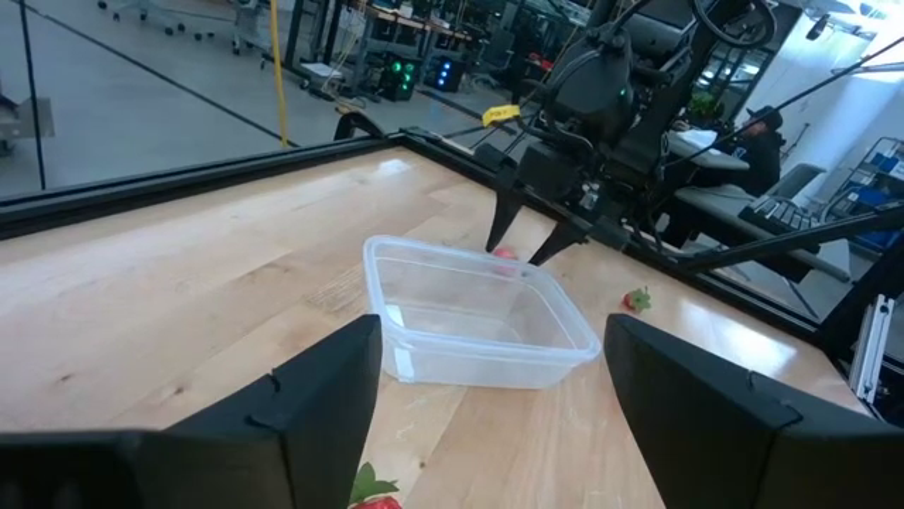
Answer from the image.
**Question:** How far does the tupperware at (x=480, y=318) sit from the gripper fingertips in centimetres? No need to be exact.
**Answer:** 30 cm

